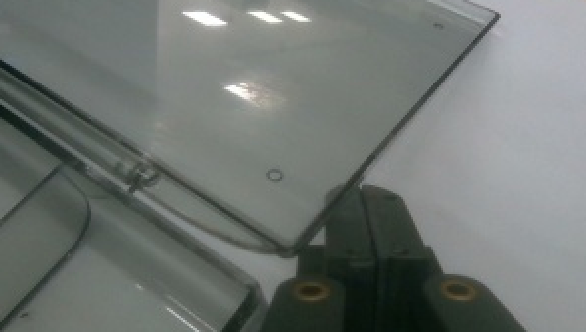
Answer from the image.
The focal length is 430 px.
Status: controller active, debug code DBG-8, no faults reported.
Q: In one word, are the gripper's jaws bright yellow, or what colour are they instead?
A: Black
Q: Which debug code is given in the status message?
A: Debug code DBG-8
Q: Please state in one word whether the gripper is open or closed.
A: Closed
Q: Estimate the true distance between the lid seen at 229,74 and the spot at pixel 533,225.
A: 107 millimetres
Q: Need depth of the lid seen at 229,74 from the camera.
A: 150 millimetres
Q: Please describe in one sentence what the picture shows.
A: The picture shows a transparent plastic case with its hinged lid open on a white surface, with a dark gripper at the lower right near the edge of the lid.
